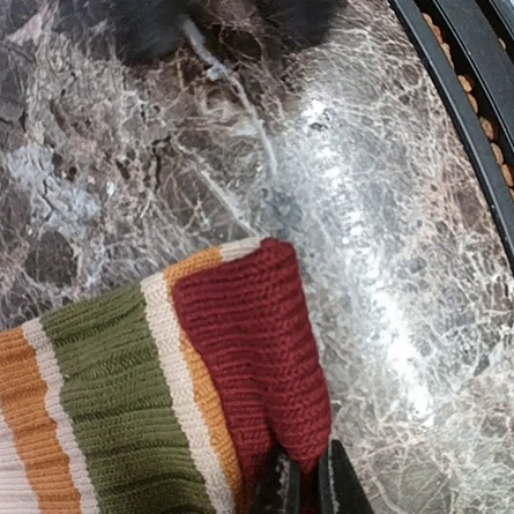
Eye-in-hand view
Input: Which way would a fan aimed from the black edge rail @ (x=488, y=171) at the bundled striped sock @ (x=141, y=402) push the air, right or left as seen by the camera?
Output: left
Input: Turning the photo 90 degrees so its right edge becomes the bottom, would the black edge rail @ (x=488, y=171) be below or above the gripper?
Output: below
Input: If this photo were printed and then turned round through a half circle, which side would the bundled striped sock @ (x=141, y=402) be on, right or left?
Output: right
